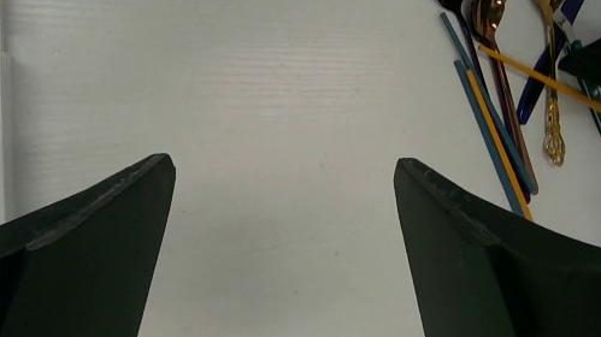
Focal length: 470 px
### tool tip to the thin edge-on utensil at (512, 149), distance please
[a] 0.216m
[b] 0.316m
b

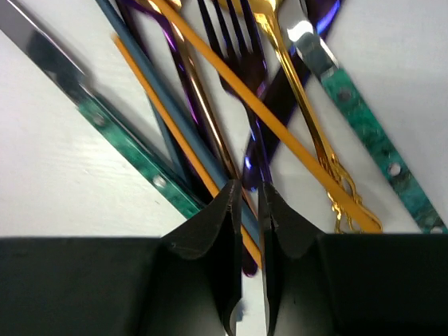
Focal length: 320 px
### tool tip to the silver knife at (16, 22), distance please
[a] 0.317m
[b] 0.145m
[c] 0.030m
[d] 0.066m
b

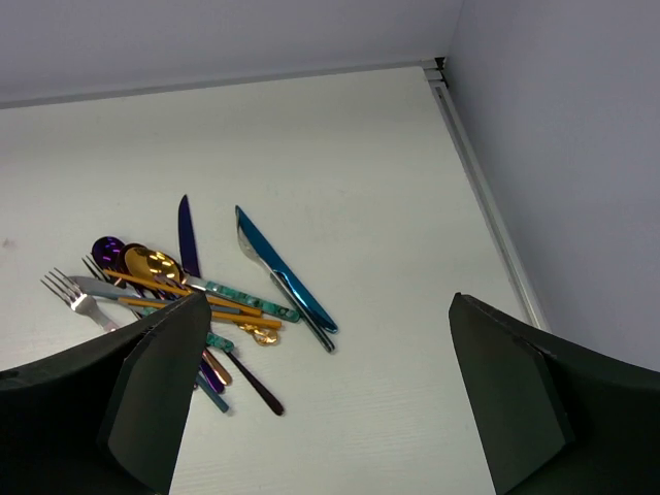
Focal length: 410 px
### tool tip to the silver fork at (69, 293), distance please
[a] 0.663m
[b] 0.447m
b

